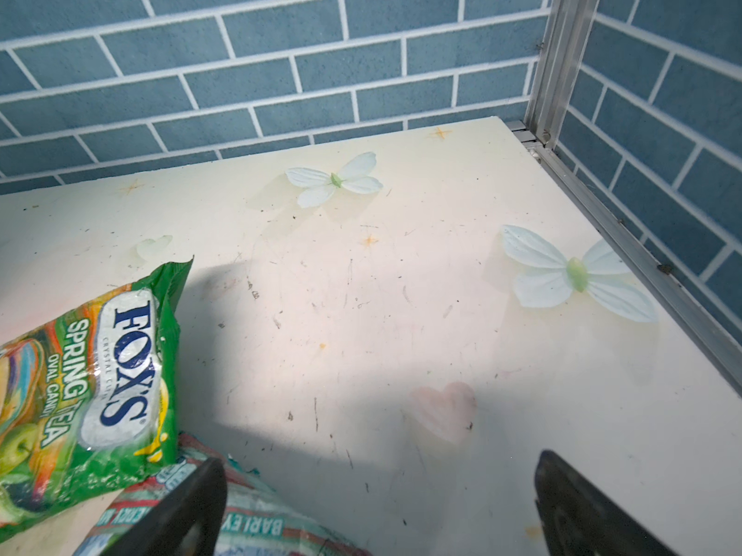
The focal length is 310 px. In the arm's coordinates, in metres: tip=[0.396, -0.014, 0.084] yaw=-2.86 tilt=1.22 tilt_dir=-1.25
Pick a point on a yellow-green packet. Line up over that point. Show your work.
Yellow-green packet: at (57, 400)
Going straight down, the gripper lands at: (387, 518)
Gap right in the image ≈ -0.173 m
Gap up in the image ≈ 0.049 m
Image right, in the arm's axes = (cos(yaw), sin(yaw)) = (cos(-2.86), sin(-2.86)) = (-0.961, -0.278)
Image up, in the arm's axes = (-sin(yaw), cos(yaw)) = (0.278, -0.961)
Move = gap right × image right + gap up × image up = -0.173 × (-0.961, -0.278) + 0.049 × (0.278, -0.961) = (0.180, 0.001) m
New position = tip + move = (0.396, -0.014) + (0.180, 0.001) = (0.576, -0.013) m
Length of the move = √(0.180² + 0.001²) = 0.180 m
Lined up before moving (within 0.02 m)? 0.180 ≥ 0.02, so no
